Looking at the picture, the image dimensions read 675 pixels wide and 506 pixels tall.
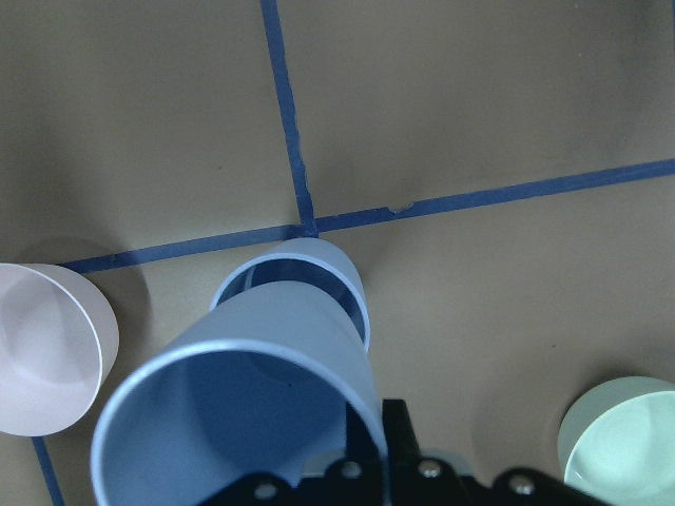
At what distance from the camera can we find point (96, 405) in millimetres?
367

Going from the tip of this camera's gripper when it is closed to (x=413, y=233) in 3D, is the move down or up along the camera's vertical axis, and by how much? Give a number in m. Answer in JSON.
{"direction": "up", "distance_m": 0.071}

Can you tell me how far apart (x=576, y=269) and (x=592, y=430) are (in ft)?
0.383

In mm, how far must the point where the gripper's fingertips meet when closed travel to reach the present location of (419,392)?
196

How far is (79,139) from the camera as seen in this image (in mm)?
325

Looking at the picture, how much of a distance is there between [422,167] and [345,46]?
0.289 feet

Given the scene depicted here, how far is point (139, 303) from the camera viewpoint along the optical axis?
34.6 centimetres

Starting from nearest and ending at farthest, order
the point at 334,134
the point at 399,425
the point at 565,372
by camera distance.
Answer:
the point at 399,425 < the point at 334,134 < the point at 565,372

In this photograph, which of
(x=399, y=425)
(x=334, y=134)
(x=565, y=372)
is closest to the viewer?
(x=399, y=425)

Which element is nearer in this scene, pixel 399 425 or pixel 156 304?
pixel 399 425

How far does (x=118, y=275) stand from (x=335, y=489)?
28.4cm

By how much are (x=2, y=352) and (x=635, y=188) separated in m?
0.451

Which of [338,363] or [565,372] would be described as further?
[565,372]

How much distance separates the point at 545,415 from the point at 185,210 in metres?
0.287

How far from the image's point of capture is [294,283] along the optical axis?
22.2 cm

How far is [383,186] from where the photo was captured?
0.318 m

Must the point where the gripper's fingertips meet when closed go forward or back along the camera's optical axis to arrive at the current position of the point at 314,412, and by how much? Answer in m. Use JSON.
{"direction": "forward", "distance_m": 0.051}

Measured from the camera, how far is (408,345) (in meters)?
0.340

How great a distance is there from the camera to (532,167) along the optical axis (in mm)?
310

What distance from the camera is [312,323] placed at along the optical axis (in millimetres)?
163

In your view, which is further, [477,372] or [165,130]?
[477,372]

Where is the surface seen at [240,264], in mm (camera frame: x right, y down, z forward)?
(-67, 8, 335)

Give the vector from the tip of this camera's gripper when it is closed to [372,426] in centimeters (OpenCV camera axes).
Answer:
(-0.3, -1.1, -2.9)

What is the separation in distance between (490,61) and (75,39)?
0.859 feet

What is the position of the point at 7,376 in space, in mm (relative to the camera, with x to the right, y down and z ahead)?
(-241, 90, 355)

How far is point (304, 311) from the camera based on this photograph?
0.171 m

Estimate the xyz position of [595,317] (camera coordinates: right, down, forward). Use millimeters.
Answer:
(171, 43, 327)
